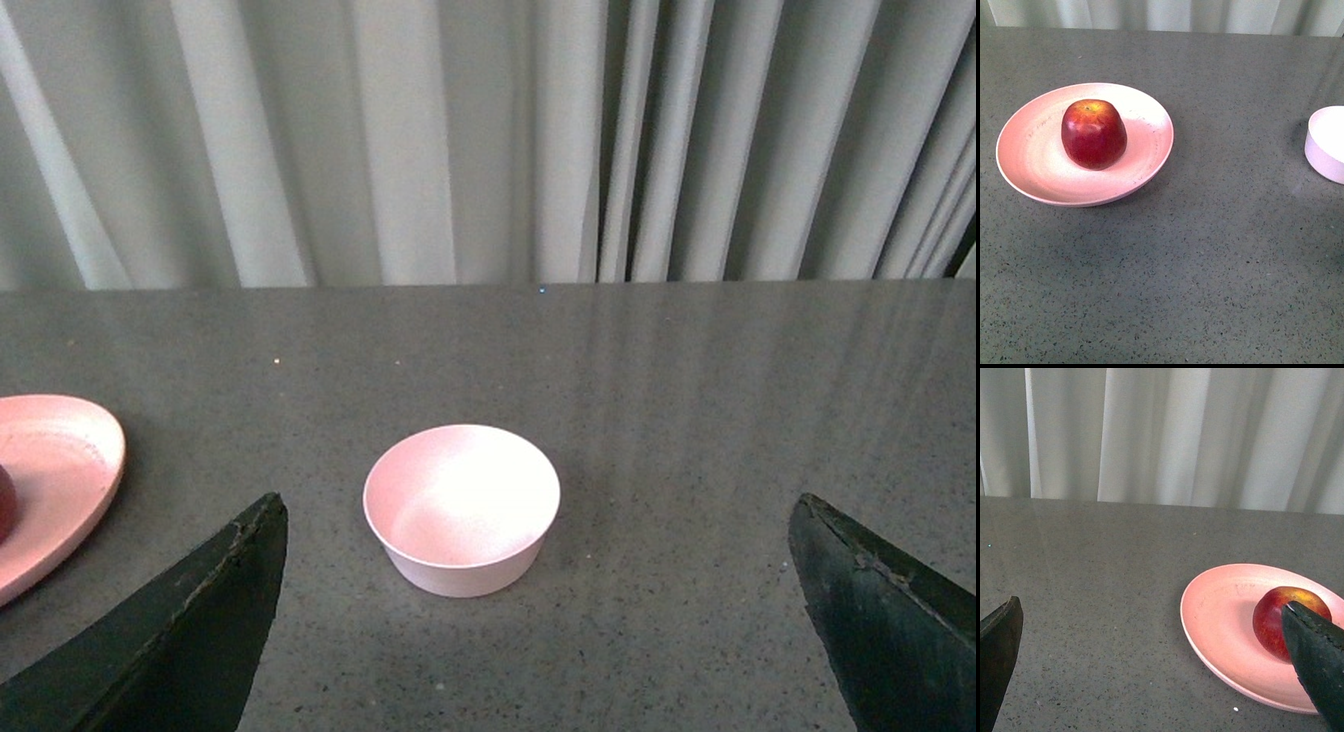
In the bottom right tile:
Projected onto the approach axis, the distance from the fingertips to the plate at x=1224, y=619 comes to 0.239 m.
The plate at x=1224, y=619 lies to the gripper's right.
